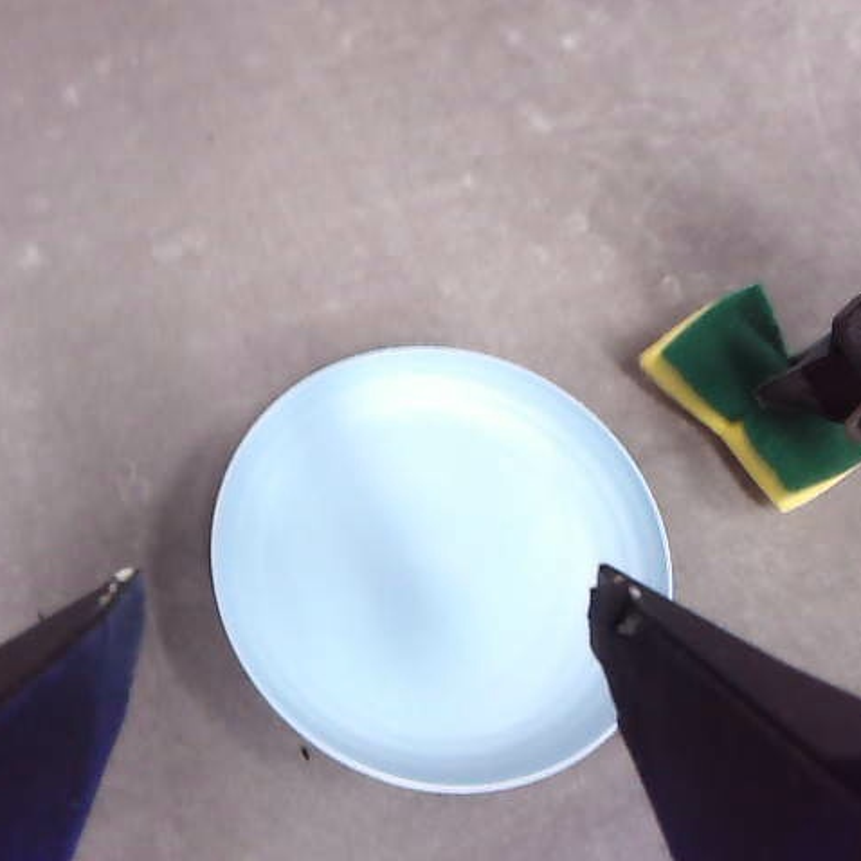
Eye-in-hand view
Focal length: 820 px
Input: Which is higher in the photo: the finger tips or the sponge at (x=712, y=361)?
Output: The sponge at (x=712, y=361).
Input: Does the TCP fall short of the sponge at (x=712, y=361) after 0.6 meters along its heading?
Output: No
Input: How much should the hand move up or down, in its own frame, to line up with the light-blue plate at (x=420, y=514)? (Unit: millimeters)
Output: 103 millimeters down.
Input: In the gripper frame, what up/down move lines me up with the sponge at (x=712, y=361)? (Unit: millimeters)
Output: 42 millimeters down.
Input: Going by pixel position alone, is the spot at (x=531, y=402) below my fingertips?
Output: No.
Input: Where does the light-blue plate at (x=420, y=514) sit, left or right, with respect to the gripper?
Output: Right!
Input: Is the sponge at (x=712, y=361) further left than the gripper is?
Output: No
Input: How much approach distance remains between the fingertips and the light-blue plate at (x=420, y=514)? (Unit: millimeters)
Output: Roughly 245 millimeters.
